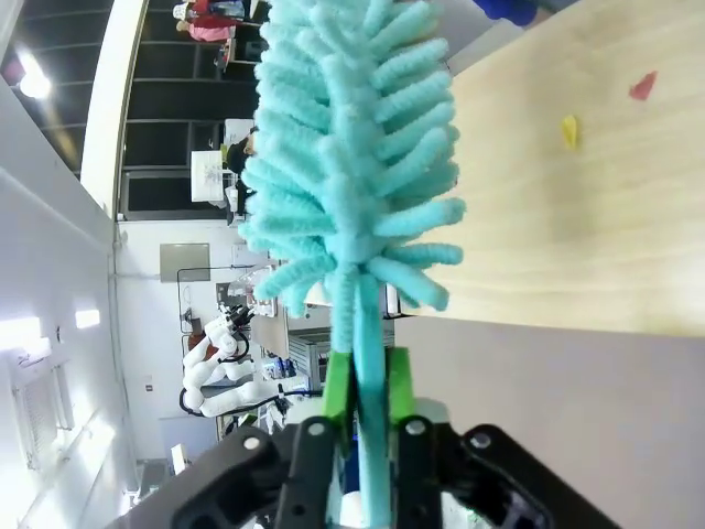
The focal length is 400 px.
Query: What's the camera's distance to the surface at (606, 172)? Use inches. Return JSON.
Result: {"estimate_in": 7.1}
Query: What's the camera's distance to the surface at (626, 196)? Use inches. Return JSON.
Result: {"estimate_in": 6.8}
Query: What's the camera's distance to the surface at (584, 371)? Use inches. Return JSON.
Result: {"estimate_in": 21.1}
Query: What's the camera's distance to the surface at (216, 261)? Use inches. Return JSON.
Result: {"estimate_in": 232.8}
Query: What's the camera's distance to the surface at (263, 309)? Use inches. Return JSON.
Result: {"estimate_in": 95.1}
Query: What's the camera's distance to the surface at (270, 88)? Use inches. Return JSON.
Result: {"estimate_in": 4.8}
